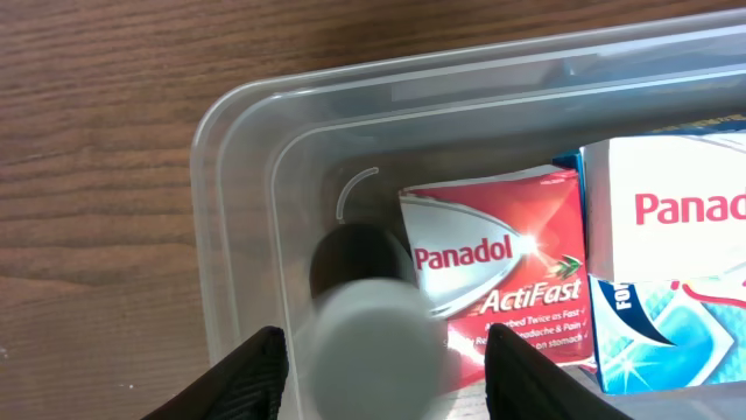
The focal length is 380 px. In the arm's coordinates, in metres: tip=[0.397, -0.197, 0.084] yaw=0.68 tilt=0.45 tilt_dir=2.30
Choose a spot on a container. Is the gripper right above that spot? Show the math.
Container: at (315, 140)
Where the gripper would land: (378, 277)
Error right in the picture: about -0.032 m
Error up in the picture: about 0.068 m
Picture right, in the arm's axes = (cos(yaw), sin(yaw)) = (cos(0.68), sin(0.68)) = (0.778, 0.629)
Picture up, in the arm's axes = (-sin(yaw), cos(yaw)) = (-0.629, 0.778)
Move = error right * picture right + error up * picture up = -0.032 * (0.778, 0.629) + 0.068 * (-0.629, 0.778) = (-0.068, 0.033) m
Goal = tip + move = (0.397, -0.197) + (-0.068, 0.033) = (0.329, -0.164) m
Distance to move = sqrt((-0.068)^2 + 0.033^2) = 0.076 m
Lined up (within 0.02 m)? 0.076 >= 0.02, so no
